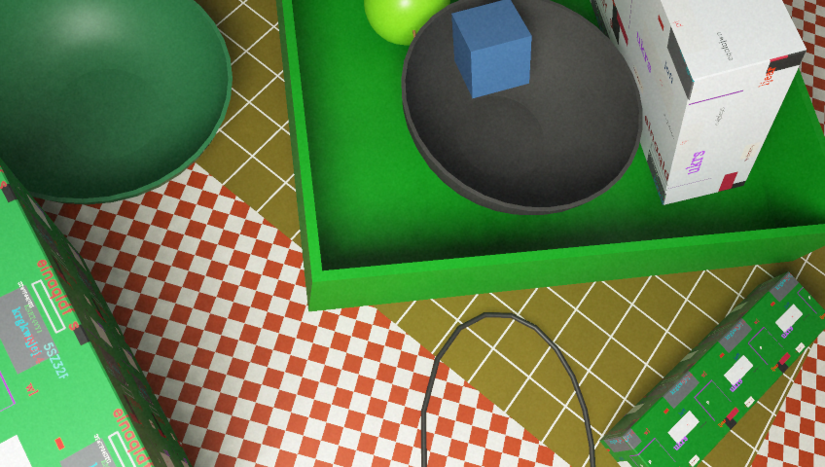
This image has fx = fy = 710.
(1) Okay, the bowl @ (529,125) versus the point at (428,275): which one's closer to the camera?
Solution: The point at (428,275), it seems.
(2) Let me check the distance from the cube @ (491,48) to the bowl @ (529,125). Measure in inches.
Solution: roughly 3.7 inches
(3) what is distance of the cube @ (491,48) to the camera
Measure in inches.
Solution: Its depth is about 20.2 inches.
(4) How far from the camera would you say the point at (155,130) is in inches?
Solution: 21.1 inches or so.
(5) depth of the point at (572,161)
Measure in inches.
Solution: About 22.5 inches.
